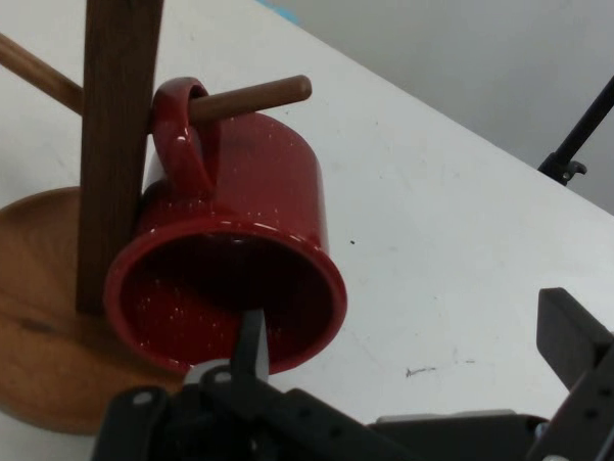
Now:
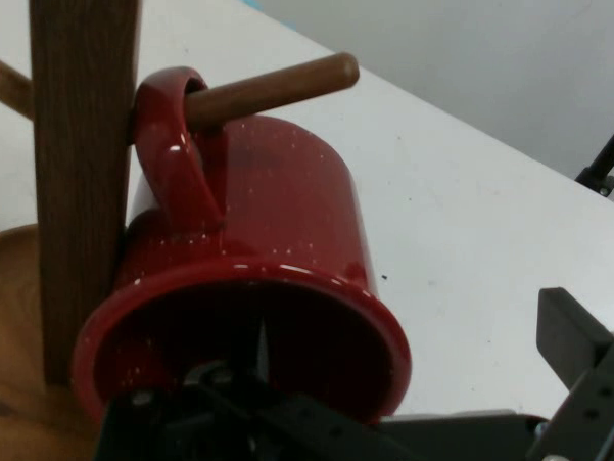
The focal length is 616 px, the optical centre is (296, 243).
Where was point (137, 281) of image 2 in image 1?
[152, 230]
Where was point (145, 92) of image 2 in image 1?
[160, 97]
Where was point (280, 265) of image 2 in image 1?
[254, 223]
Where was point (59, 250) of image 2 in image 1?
[94, 208]
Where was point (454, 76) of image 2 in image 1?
[444, 60]
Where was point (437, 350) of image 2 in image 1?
[391, 302]
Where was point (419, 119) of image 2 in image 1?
[397, 105]
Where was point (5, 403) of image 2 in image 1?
[46, 324]
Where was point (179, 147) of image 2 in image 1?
[183, 137]
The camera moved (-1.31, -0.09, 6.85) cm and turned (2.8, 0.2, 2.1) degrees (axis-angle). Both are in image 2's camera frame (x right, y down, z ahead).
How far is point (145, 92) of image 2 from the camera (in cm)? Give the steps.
In image 1: (160, 97)
Lens distortion: small
With the camera's turn undone = (160, 97) rotated by (-2.8, -0.2, -2.1) degrees = (154, 133)
Disparity in y = 133 − 92 = 41 px
Pixels from centre = 133 − 243 = -110 px
Depth = (focal length × move down − pixels from centre × move ahead) ÷ disparity = (616 × (-0.09) − (-110) × 6.85) ÷ 41 = (-55.44 − (-753.5)) ÷ 41 = 698.06 ÷ 41 = 17.0 cm
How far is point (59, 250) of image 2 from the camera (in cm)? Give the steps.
In image 1: (94, 208)
Lens distortion: small
With the camera's turn undone = (94, 208) rotated by (-2.8, -0.2, -2.1) degrees = (91, 246)
Disparity in x = 91 − 59 = 32 px
Pixels from centre = 91 − 296 = -205 px
Depth = (focal length × move right − pixels from centre × move ahead) ÷ disparity = (616 × (-1.31) − (-205) × 6.85) ÷ 32 = (-806.96 − (-1404.25)) ÷ 32 = 597.29 ÷ 32 = 18.7 cm
